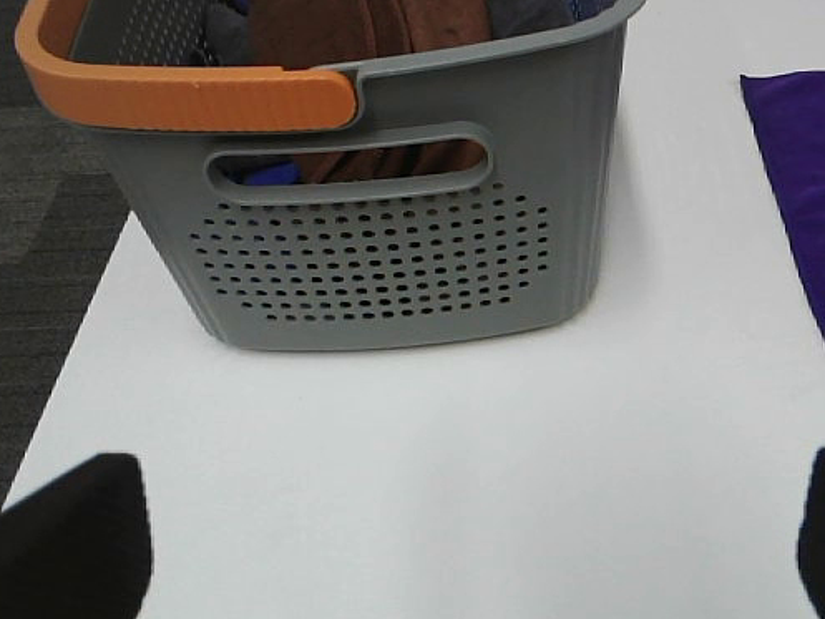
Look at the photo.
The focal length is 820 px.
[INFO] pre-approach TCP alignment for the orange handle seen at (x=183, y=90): 4.4 inches to the left, then 1.3 inches up
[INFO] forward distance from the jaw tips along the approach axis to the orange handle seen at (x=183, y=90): 9.2 inches
